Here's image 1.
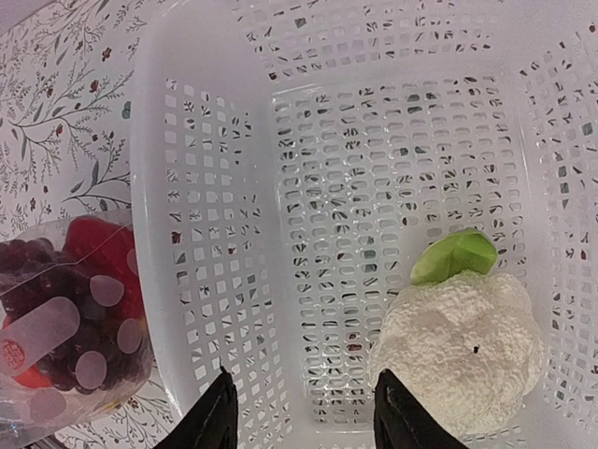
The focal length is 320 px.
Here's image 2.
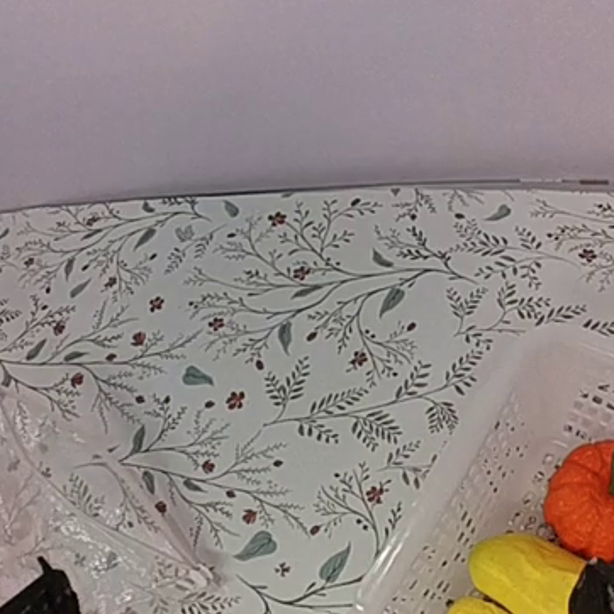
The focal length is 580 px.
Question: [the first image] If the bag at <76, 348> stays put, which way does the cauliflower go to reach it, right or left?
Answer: left

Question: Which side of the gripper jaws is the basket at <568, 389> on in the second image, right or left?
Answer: right

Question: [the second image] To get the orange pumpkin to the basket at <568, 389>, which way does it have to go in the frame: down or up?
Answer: up

